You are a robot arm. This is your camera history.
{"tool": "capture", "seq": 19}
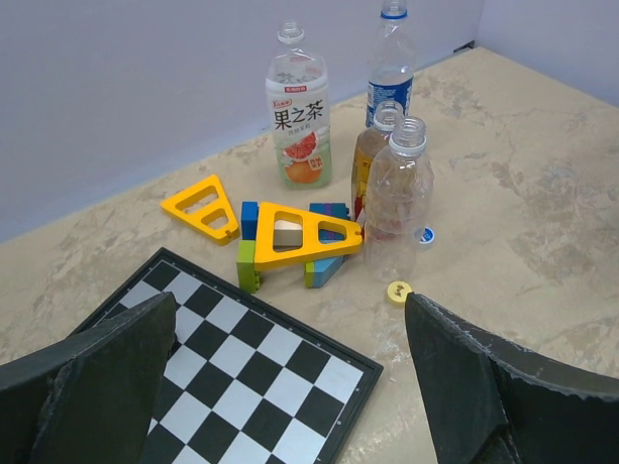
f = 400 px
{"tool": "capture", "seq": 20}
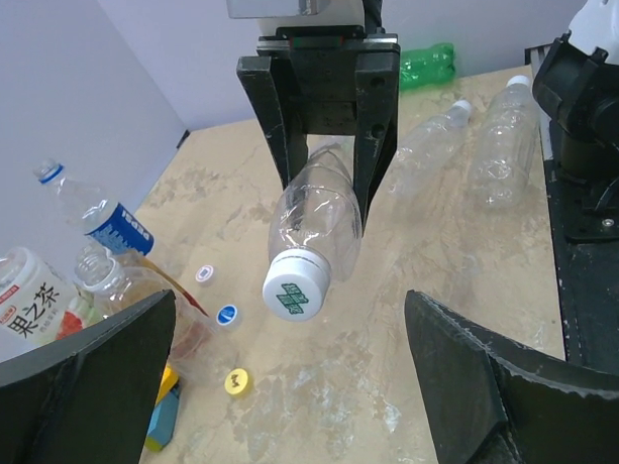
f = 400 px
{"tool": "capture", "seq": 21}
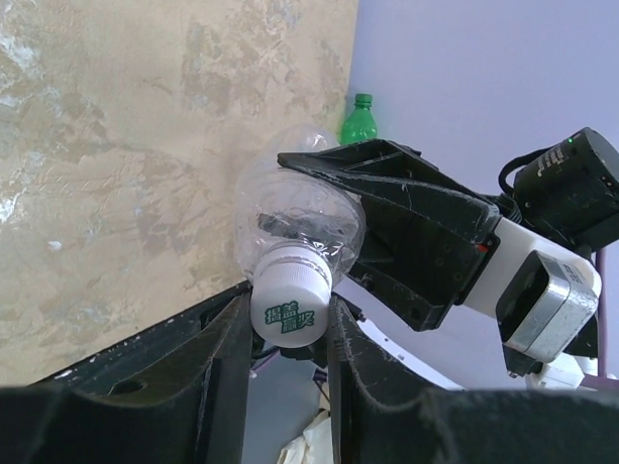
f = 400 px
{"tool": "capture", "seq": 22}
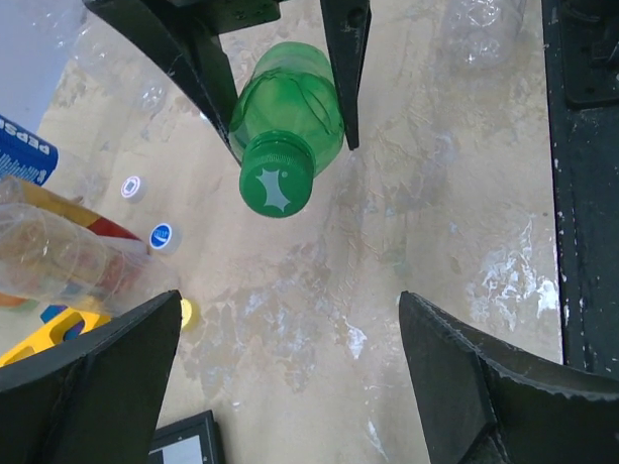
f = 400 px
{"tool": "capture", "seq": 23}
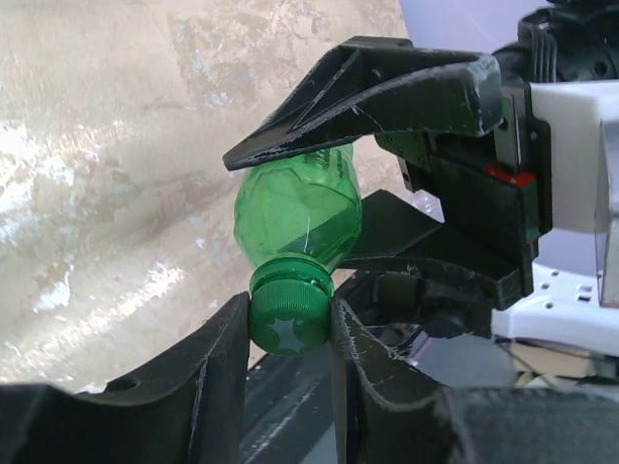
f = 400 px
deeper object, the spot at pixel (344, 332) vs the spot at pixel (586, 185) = the spot at pixel (586, 185)
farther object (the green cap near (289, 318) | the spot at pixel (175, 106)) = the spot at pixel (175, 106)
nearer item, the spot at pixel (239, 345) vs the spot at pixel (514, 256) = the spot at pixel (239, 345)
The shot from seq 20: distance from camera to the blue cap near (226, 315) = 48.9 centimetres
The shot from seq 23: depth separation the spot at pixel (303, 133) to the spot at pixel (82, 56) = 11.2 centimetres
